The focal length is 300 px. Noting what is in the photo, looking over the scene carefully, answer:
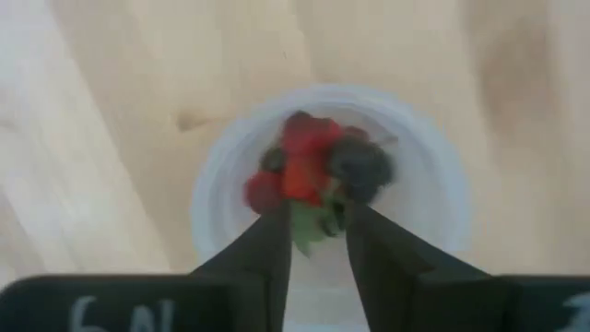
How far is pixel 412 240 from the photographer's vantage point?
71 millimetres

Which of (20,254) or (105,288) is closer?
(105,288)

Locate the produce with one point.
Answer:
[313,166]

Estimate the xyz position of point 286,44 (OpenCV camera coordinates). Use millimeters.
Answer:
(-5, -73, 180)

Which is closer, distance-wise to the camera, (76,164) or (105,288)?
(105,288)

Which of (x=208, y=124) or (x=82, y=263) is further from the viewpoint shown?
(x=82, y=263)

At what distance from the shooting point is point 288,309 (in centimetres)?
21.8

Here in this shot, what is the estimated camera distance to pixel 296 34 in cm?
17.9

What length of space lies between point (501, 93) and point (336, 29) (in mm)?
107

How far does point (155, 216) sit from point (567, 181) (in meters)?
0.272

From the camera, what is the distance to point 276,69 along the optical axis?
7.22 inches

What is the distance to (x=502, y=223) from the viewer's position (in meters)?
0.197

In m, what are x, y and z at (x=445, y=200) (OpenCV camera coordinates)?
(0.099, 0.023, 0.195)

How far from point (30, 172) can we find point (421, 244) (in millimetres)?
252

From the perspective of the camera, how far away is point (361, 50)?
0.178 metres

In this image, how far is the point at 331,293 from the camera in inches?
8.41

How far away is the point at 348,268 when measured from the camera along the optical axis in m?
0.209

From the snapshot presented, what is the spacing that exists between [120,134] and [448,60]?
0.693 feet
